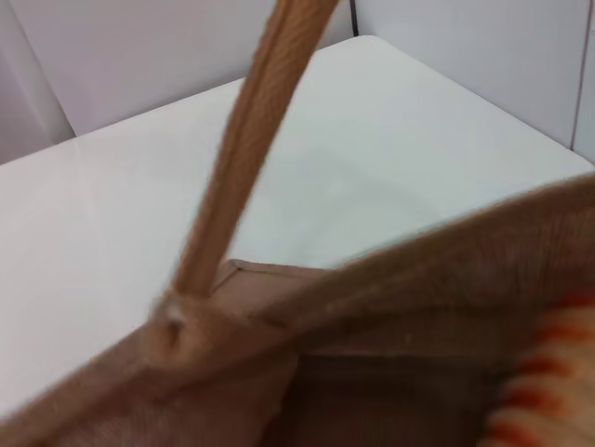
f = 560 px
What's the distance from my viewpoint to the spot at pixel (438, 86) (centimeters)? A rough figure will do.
Around 61 cm
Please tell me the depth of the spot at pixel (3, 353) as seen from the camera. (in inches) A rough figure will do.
Around 16 in
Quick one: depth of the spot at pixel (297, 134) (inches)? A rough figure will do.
Around 23 in
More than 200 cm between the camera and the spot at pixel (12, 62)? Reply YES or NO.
NO
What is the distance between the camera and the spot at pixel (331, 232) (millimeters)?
Around 452 mm
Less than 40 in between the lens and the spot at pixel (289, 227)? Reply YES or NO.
YES
